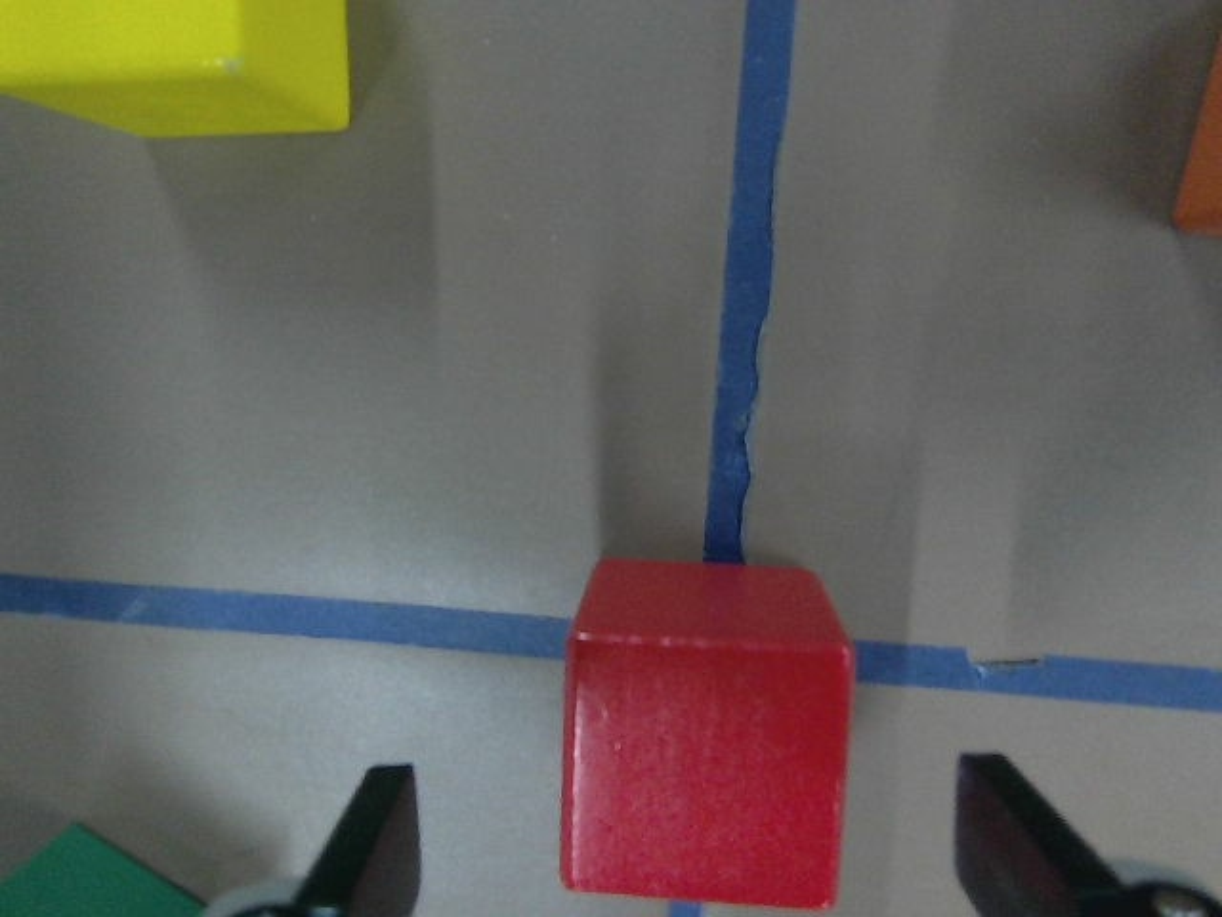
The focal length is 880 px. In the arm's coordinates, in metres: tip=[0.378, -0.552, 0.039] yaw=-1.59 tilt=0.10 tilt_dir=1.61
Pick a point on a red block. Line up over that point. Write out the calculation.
Red block: at (711, 669)
Where the gripper would land: (682, 784)
Offset right in the image ≈ 0.005 m
Offset up in the image ≈ 0.023 m
Image right, in the arm's axes = (cos(yaw), sin(yaw)) = (cos(-1.59), sin(-1.59)) = (-0.019, -1.000)
Image up, in the arm's axes = (-sin(yaw), cos(yaw)) = (1.000, -0.019)
Move = offset right · image right + offset up · image up = 0.005 · (-0.019, -1.000) + 0.023 · (1.000, -0.019) = (0.023, -0.005) m
Goal = tip + move = (0.378, -0.552) + (0.023, -0.005) = (0.401, -0.557) m
Distance to move = √(0.023² + (-0.005)²) = 0.024 m
Lined up before the move (within 0.02 m)? 0.024 ≥ 0.02, so no
